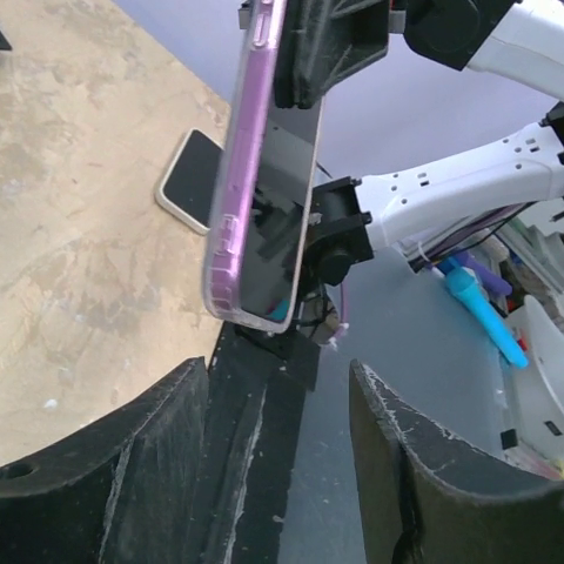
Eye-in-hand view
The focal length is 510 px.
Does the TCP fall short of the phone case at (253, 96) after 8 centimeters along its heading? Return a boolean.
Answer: false
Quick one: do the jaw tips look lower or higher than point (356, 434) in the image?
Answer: higher
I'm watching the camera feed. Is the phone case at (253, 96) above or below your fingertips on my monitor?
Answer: above
